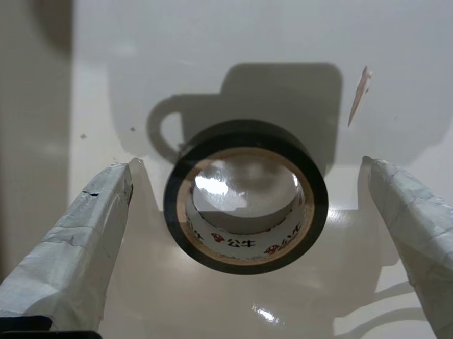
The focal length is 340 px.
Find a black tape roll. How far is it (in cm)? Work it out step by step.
Location: (235, 253)
Edge pixels: (176, 163), (319, 234)
Apparent size = √((319 - 176)² + (234 - 163)²) = 160 px
True size ≈ 6.7 cm
Distance from the camera = focal length · true size / apparent size = 340 · 6.7 / 160 = 14.2 cm
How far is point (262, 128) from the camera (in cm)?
13.1
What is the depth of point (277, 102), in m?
0.130
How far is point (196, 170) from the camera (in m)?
0.128
